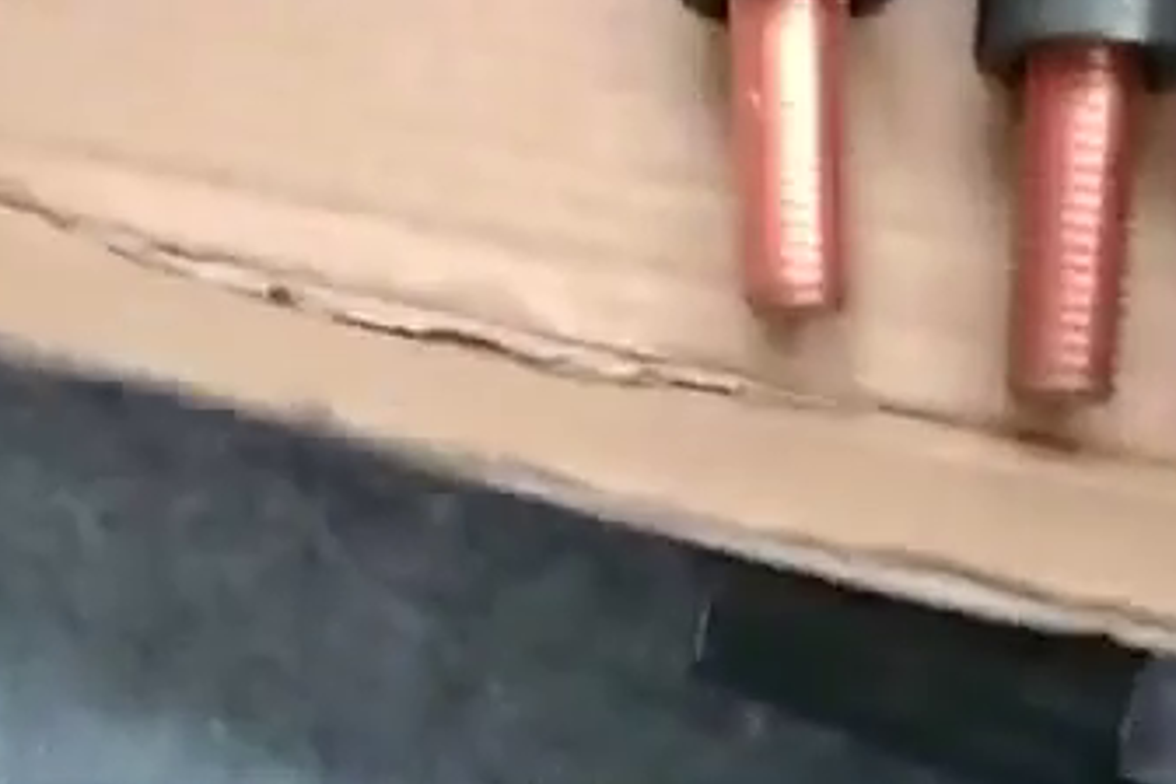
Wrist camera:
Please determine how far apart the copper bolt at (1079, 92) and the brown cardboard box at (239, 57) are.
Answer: 7.5 centimetres.
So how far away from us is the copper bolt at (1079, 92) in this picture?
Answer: 12.3 centimetres.
